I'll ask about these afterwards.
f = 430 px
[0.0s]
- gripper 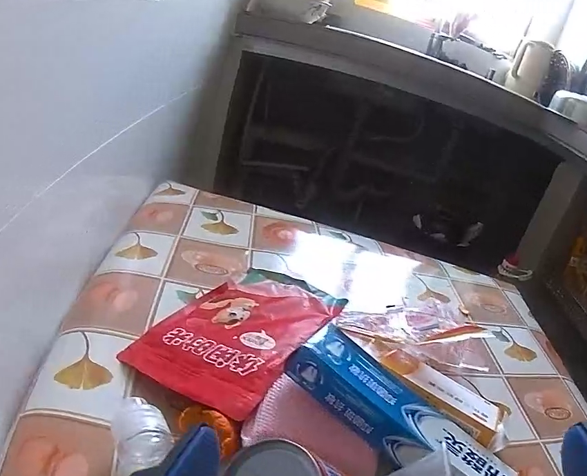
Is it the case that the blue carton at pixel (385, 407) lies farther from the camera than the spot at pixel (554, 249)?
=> nope
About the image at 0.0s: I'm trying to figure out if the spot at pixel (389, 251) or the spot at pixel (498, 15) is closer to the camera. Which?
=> the spot at pixel (389, 251)
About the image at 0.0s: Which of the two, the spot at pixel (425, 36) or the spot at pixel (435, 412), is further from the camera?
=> the spot at pixel (425, 36)
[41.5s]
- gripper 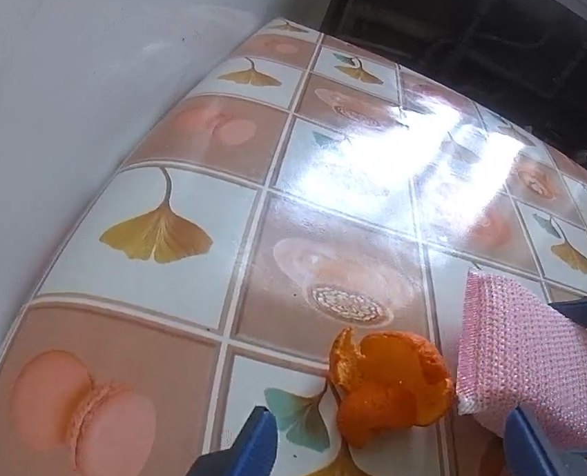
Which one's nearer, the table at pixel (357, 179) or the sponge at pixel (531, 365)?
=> the sponge
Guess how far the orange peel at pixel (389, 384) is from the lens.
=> 6 inches
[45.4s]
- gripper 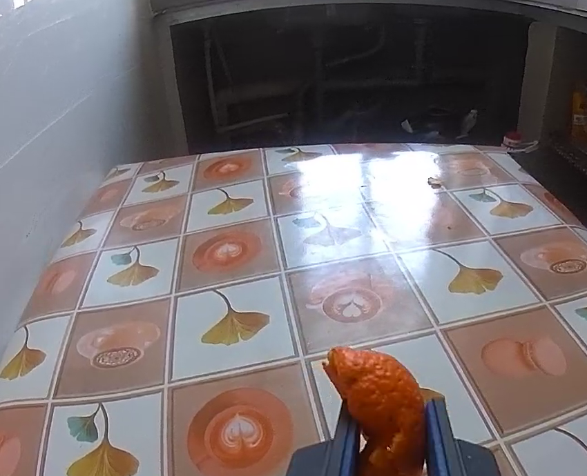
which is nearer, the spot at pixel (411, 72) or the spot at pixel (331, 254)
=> the spot at pixel (331, 254)
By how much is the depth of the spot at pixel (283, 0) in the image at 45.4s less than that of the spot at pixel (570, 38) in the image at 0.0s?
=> 14 inches
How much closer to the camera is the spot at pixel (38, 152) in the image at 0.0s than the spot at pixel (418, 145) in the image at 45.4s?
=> 10 inches
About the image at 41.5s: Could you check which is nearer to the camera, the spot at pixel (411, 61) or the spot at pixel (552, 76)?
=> the spot at pixel (552, 76)
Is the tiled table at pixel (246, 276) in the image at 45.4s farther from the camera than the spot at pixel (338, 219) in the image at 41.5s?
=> yep
